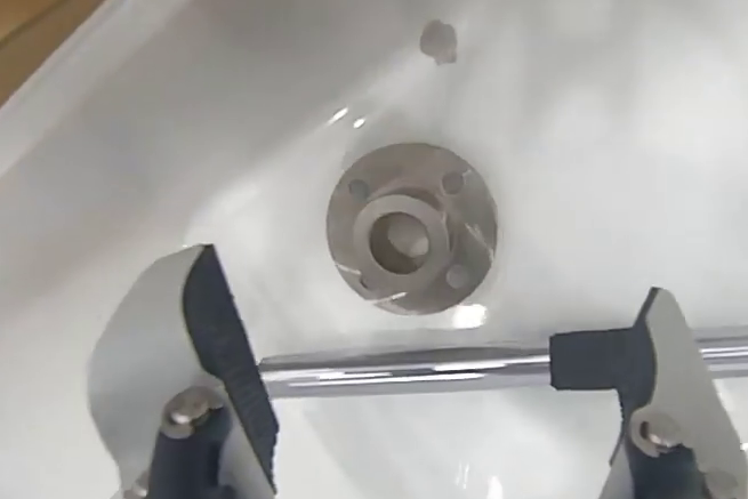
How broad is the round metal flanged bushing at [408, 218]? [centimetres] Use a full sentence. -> The round metal flanged bushing at [408, 218] measures 5.3 cm across.
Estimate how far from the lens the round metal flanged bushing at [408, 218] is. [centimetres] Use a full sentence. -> The range from the camera to the round metal flanged bushing at [408, 218] is 16.6 cm.
